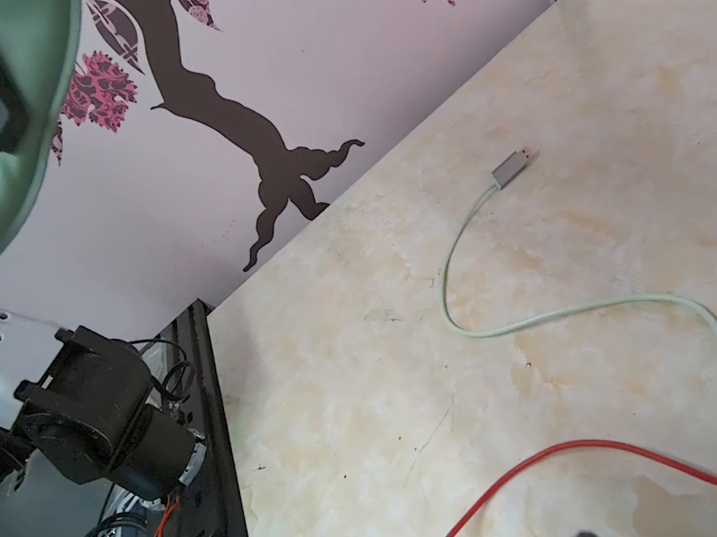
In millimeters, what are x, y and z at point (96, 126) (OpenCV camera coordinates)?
(-315, -162, 646)

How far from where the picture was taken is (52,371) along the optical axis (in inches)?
15.50

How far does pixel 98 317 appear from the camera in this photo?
0.723m

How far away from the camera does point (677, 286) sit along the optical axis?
0.951 ft

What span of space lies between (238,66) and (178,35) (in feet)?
0.243

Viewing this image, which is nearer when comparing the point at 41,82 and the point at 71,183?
the point at 41,82

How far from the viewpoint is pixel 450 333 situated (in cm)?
38.6

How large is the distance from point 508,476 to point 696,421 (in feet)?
0.341

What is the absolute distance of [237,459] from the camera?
1.458 ft

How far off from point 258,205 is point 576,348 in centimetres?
53.7

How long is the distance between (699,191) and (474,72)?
1.684 feet

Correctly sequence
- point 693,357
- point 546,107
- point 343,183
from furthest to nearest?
point 343,183, point 546,107, point 693,357

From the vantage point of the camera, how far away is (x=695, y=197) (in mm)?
326

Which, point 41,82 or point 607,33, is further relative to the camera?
point 607,33

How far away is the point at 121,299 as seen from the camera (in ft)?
2.375

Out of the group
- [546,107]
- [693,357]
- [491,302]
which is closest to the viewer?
[693,357]

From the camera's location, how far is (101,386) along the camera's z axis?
0.398 meters

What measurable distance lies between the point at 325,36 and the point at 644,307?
1.833ft

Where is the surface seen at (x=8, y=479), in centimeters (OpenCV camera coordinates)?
(-46.1, 26.6, 70.4)

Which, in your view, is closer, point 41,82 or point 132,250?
point 41,82

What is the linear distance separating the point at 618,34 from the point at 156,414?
23.81 inches

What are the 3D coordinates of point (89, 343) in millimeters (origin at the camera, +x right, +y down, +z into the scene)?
(-207, 56, 408)

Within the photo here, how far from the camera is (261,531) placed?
1.216 ft
